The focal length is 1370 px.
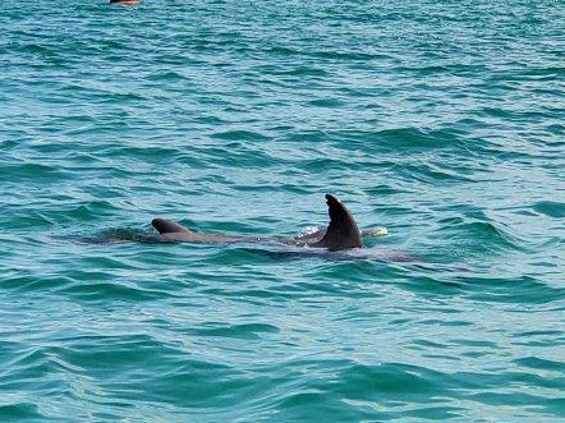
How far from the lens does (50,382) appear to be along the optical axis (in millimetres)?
9418

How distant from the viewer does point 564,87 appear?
106 feet

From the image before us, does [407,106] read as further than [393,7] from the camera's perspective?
No

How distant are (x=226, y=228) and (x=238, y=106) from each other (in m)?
11.5

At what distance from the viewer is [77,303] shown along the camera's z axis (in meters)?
11.9

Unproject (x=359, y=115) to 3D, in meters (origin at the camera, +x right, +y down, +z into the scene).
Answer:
(1.46, -1.81, 25.90)

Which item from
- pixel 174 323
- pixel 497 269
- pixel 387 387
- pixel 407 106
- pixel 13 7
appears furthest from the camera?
pixel 13 7

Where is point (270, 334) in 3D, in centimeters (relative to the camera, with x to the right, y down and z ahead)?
(-10, 98, 1087)

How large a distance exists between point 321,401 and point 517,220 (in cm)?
764

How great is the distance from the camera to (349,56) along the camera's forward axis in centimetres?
4008

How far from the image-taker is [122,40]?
4494 cm

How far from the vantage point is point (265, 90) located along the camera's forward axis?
30.4 meters

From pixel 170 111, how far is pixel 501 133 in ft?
20.8

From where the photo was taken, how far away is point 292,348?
34.1 feet

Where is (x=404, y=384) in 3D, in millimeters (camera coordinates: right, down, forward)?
(848, 1199, 9429)

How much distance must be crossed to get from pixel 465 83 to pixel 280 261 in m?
19.9

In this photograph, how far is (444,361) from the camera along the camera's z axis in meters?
10.0

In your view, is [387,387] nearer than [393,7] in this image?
Yes

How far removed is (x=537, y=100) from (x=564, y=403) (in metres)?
21.1

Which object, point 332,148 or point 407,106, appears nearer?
point 332,148

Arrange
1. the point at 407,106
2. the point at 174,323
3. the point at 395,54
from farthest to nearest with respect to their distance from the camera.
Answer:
the point at 395,54
the point at 407,106
the point at 174,323

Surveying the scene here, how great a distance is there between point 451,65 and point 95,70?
32.7 ft

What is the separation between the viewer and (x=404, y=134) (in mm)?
23131
